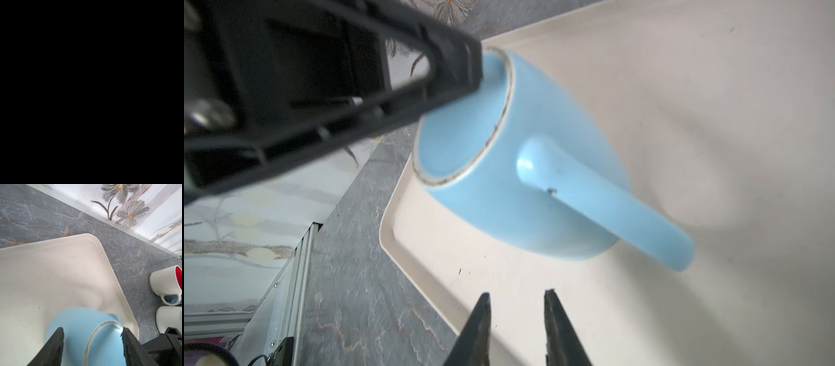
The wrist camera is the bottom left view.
How close are the fingertips to the cream tray at column 8, row 286, distance-wise (cm)? 13.6 cm.
